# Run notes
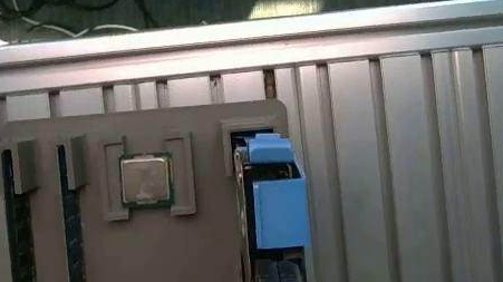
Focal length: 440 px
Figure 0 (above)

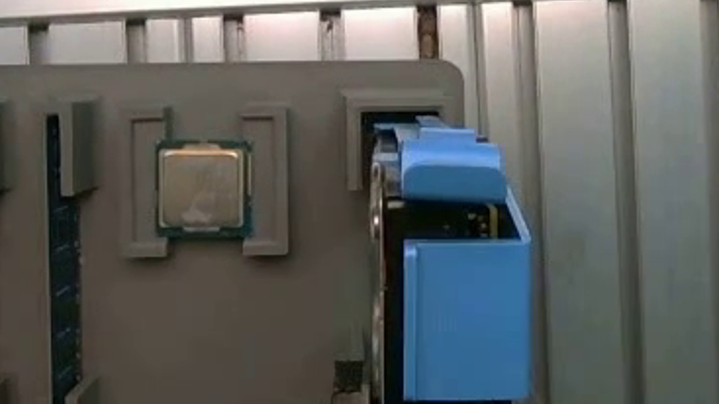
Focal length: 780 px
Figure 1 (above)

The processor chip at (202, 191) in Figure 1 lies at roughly 29.8 centimeters from the camera.
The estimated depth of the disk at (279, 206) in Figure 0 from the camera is 16.9 centimeters.
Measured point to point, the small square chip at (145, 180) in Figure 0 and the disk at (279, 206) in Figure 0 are 16.0 centimeters apart.
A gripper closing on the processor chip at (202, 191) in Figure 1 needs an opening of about 3.5 centimeters.
